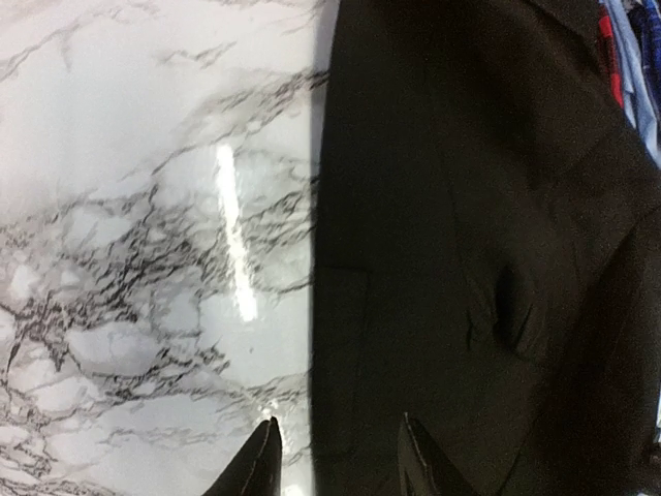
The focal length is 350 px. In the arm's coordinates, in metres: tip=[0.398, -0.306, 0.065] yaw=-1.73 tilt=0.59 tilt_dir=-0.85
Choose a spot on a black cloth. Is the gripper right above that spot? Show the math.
Black cloth: at (488, 297)
Going straight down, the gripper lands at: (291, 380)
Gap right in the image ~ 0.107 m
Gap up in the image ~ 0.030 m
Image right, in the arm's axes = (cos(yaw), sin(yaw)) = (cos(-1.73), sin(-1.73)) = (-0.159, -0.987)
Image up, in the arm's axes = (-sin(yaw), cos(yaw)) = (0.987, -0.159)
Move = gap right * image right + gap up * image up = 0.107 * (-0.159, -0.987) + 0.030 * (0.987, -0.159) = (0.013, -0.110) m
New position = tip + move = (0.398, -0.306) + (0.013, -0.110) = (0.411, -0.416) m
Length of the move = sqrt(0.013**2 + (-0.110)**2) = 0.111 m
Lined up (within 0.02 m)? 0.111 >= 0.02, so no
